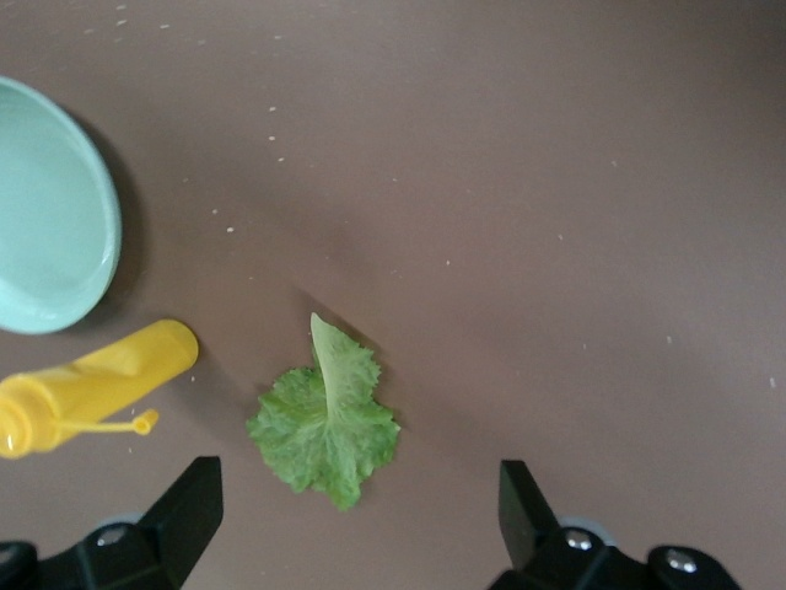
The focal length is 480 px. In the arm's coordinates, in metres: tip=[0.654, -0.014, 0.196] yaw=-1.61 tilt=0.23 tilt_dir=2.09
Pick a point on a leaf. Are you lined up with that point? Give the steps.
Leaf: pixel (321, 430)
Going straight down, the gripper lands at: (430, 316)
Gap right in the image ≈ -0.084 m
Gap up in the image ≈ -0.093 m
Image right, in the arm's axes = (cos(yaw), sin(yaw)) = (cos(-1.61), sin(-1.61)) = (-0.039, -0.999)
Image up, in the arm's axes = (-sin(yaw), cos(yaw)) = (0.999, -0.039)
Move = gap right × image right + gap up × image up = -0.084 × (-0.039, -0.999) + (-0.093) × (0.999, -0.039) = (-0.090, 0.088) m
Target = tip + move = (0.654, -0.014) + (-0.090, 0.088) = (0.564, 0.074) m
Distance to move = √((-0.090)² + 0.088²) = 0.126 m
Lined up (within 0.02 m)? 0.126 ≥ 0.02, so no
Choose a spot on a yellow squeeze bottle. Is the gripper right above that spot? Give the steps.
Yellow squeeze bottle: pixel (62, 402)
Going straight down, the gripper lands at: (430, 316)
Gap right in the image ≈ -0.185 m
Gap up in the image ≈ -0.017 m
Image right, in the arm's axes = (cos(yaw), sin(yaw)) = (cos(-1.61), sin(-1.61)) = (-0.039, -0.999)
Image up, in the arm's axes = (-sin(yaw), cos(yaw)) = (0.999, -0.039)
Move = gap right × image right + gap up × image up = -0.185 × (-0.039, -0.999) + (-0.017) × (0.999, -0.039) = (-0.010, 0.185) m
Target = tip + move = (0.654, -0.014) + (-0.010, 0.185) = (0.644, 0.171) m
Distance to move = √((-0.010)² + 0.185²) = 0.185 m
Lined up (within 0.02 m)? 0.185 ≥ 0.02, so no
